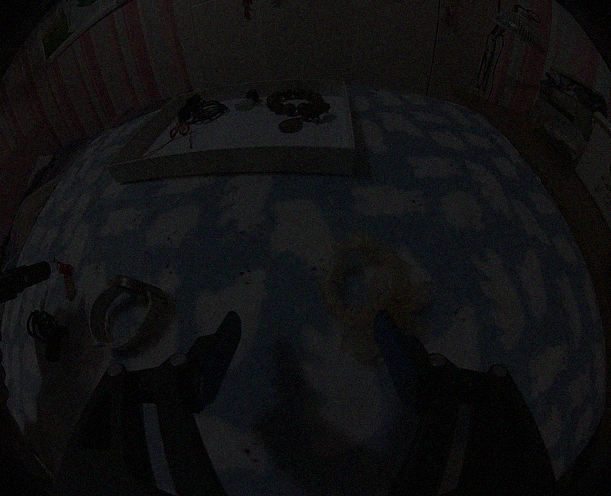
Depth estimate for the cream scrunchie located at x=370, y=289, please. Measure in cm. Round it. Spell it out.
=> fourteen centimetres
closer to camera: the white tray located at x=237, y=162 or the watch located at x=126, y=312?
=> the watch
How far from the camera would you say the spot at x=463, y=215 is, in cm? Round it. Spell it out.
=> twenty centimetres
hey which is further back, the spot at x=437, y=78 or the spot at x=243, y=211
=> the spot at x=437, y=78
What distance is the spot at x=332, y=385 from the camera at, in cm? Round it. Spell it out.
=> thirteen centimetres
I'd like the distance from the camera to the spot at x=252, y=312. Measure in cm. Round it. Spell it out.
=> sixteen centimetres
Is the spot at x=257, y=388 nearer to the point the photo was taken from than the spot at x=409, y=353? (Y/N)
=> N
